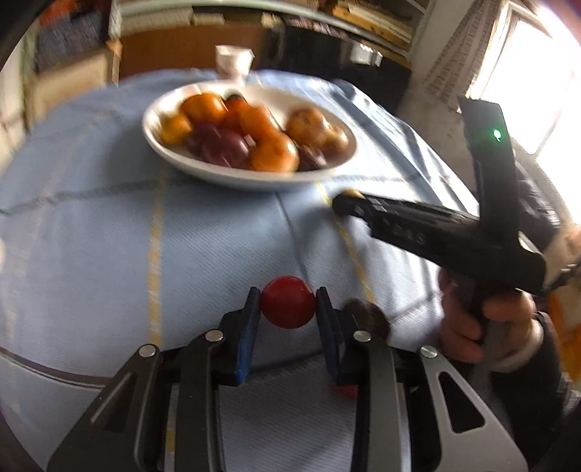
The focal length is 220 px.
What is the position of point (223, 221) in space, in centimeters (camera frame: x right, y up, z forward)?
(-5.1, 1.4, 17.2)

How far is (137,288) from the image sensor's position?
0.124m

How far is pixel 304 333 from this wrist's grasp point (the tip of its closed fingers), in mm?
29

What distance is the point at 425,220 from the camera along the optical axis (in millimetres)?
104

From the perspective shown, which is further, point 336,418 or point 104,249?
point 104,249

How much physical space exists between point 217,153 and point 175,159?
0.113ft

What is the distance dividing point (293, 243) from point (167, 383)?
0.136 metres

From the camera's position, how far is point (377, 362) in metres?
0.063

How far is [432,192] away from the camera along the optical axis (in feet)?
0.918

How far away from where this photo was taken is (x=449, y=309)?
0.131m

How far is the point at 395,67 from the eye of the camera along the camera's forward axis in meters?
1.034

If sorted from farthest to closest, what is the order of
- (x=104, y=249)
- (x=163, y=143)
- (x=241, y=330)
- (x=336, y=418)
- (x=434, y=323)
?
(x=163, y=143), (x=434, y=323), (x=104, y=249), (x=336, y=418), (x=241, y=330)

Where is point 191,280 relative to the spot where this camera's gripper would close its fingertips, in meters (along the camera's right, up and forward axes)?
(-0.064, 0.008, 0.008)

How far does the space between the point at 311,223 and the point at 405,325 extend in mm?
121

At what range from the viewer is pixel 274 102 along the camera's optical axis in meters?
0.311

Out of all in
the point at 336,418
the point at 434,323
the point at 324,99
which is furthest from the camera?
the point at 324,99

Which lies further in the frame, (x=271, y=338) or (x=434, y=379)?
(x=271, y=338)

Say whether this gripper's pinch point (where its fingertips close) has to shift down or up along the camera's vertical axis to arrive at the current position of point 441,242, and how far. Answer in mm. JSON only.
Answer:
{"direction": "up", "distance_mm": 33}

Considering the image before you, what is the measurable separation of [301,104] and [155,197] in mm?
265

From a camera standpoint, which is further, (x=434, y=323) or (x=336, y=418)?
(x=434, y=323)

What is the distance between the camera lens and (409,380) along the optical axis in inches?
2.42

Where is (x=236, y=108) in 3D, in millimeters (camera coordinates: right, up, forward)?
(-53, 138, 201)

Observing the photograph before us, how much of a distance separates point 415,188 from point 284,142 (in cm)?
22.7

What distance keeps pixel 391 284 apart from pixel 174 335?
174 mm

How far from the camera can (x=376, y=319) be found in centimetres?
13.4

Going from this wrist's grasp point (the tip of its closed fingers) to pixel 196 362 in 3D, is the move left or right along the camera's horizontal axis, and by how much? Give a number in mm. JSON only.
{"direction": "left", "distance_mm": 30}

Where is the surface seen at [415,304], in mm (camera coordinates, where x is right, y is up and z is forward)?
(115, -59, 171)
